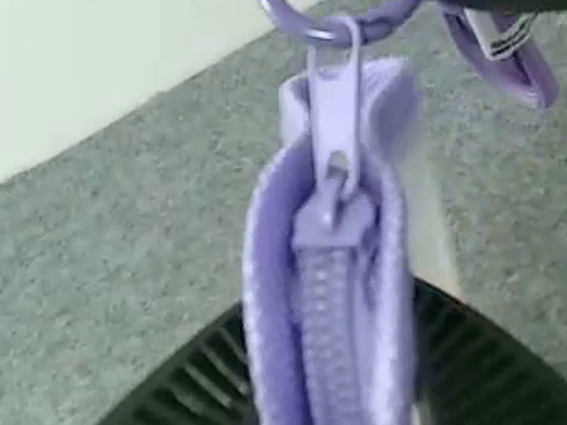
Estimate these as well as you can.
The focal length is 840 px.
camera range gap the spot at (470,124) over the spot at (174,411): 0.277 metres
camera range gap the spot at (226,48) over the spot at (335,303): 0.329 metres
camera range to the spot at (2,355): 0.376 metres
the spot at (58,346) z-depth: 0.372 metres
